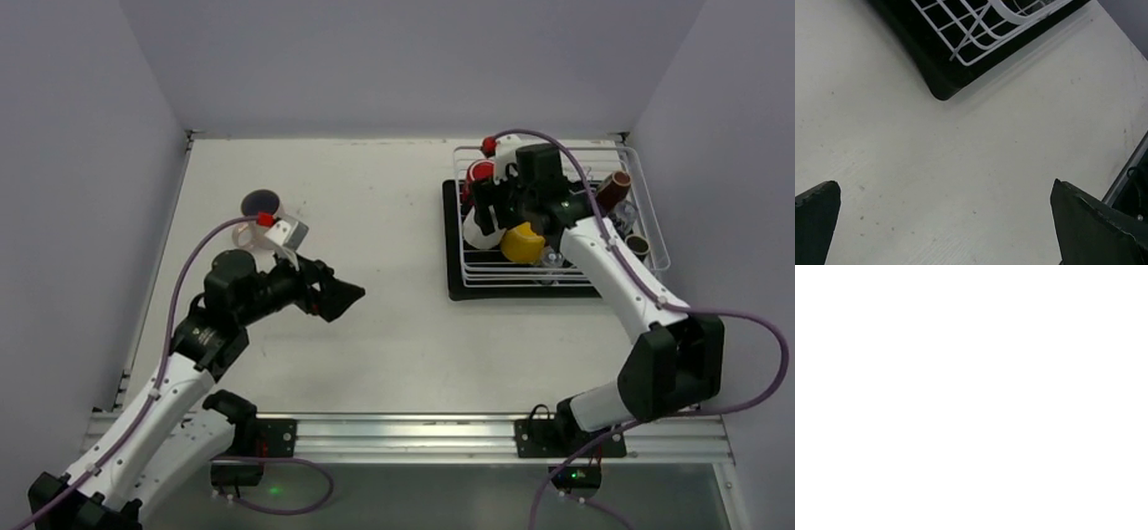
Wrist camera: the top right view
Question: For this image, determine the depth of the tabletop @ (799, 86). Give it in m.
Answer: about 0.362 m

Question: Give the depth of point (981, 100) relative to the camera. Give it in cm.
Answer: about 47.0 cm

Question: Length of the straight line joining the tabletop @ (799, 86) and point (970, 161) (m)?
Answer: about 0.200 m

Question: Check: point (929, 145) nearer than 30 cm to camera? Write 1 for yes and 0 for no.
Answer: 0

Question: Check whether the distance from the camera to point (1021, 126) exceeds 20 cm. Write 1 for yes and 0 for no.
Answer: 1

